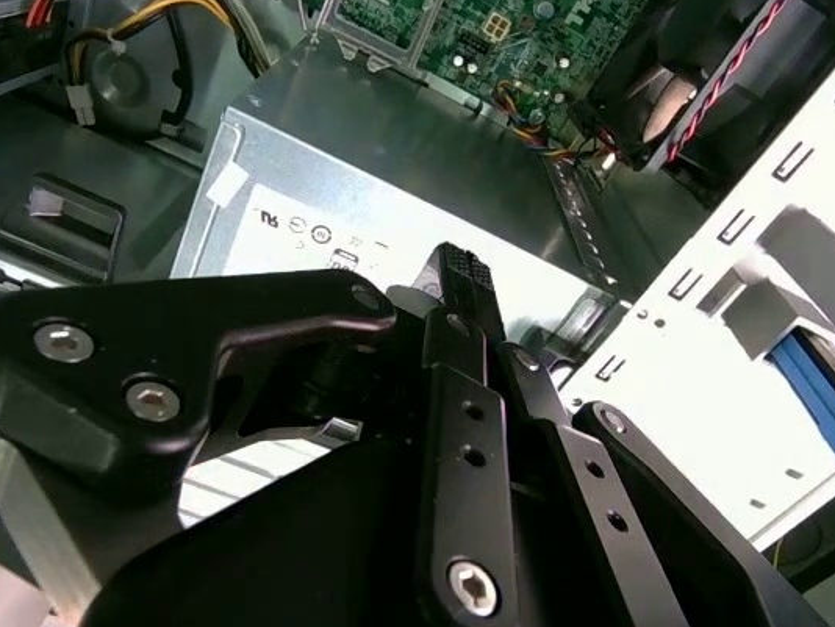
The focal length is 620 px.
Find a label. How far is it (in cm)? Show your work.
Location: (283, 235)
Opposite edges: (239, 229), (385, 242)
Apparent span = sqrt((385 - 239)**2 + (242 - 229)**2) = 147 px
Real span ~ 4.8 cm
Depth = focal length * real span / apparent span = 620 * 4.8 / 147 = 20.2 cm
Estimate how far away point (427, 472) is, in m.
0.078
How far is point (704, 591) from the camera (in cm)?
9.3
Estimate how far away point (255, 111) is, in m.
0.186
